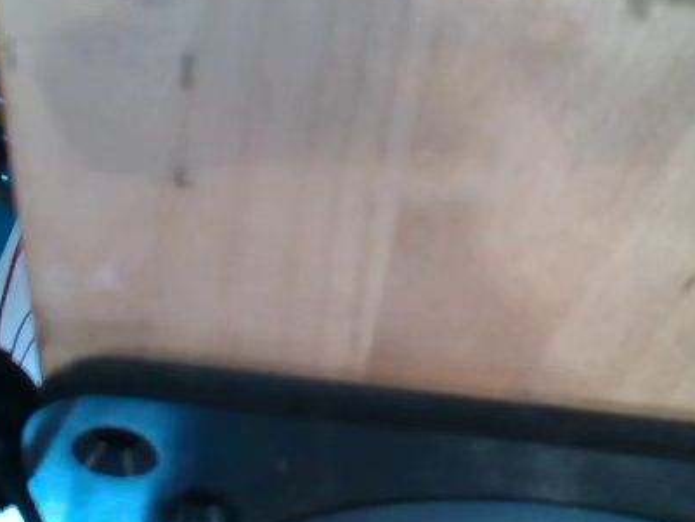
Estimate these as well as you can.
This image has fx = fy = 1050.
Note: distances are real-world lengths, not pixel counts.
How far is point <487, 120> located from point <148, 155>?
1.5 in

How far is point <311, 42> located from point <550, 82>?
1.0 in

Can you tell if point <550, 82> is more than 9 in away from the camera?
nope

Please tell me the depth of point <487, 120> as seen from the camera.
4.3 in

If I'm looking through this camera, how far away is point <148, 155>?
4.5 in

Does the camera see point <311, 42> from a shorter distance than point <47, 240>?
yep

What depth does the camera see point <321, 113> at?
4.3 in

